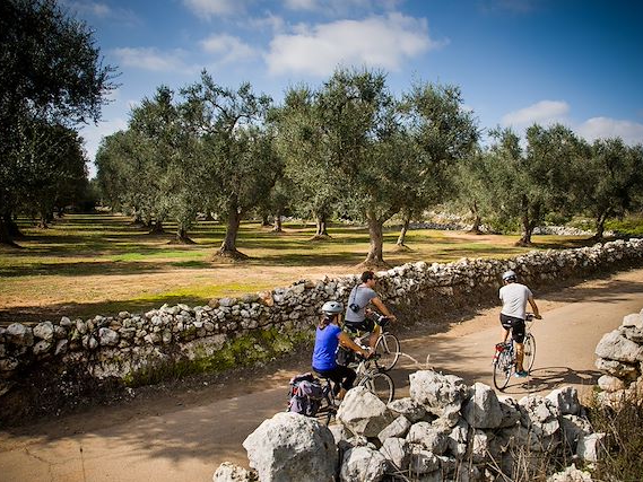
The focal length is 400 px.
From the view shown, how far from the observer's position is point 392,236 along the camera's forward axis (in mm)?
56759

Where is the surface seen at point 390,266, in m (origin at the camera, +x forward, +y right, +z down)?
(26.72, 4.61, 1.73)

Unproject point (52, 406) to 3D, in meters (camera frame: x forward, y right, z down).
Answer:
(8.43, -5.57, 3.44)

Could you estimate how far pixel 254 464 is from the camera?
4982 mm

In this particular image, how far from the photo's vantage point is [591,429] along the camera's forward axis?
258 inches

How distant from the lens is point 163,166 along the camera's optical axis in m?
36.6

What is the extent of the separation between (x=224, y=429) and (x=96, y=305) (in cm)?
1074

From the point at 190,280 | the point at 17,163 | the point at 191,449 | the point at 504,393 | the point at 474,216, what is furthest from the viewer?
the point at 474,216

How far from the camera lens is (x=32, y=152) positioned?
13.8 meters

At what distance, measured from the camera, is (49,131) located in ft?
49.5

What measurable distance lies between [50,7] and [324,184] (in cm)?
1416

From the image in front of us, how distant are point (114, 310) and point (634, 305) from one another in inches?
839

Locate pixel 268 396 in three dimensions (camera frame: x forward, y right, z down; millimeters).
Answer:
(9181, -1207, 3551)

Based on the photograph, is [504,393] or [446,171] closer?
[504,393]

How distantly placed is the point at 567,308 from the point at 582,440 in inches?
491

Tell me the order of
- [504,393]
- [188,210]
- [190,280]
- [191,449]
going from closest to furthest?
[191,449] → [504,393] → [190,280] → [188,210]

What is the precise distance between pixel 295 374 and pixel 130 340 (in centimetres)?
412

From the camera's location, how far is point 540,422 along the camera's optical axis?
639 cm

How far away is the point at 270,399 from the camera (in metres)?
9.04

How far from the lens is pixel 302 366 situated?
1105 centimetres

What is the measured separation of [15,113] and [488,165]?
42233 millimetres

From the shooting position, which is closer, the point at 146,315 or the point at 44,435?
the point at 44,435

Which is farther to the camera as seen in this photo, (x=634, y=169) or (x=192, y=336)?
(x=634, y=169)
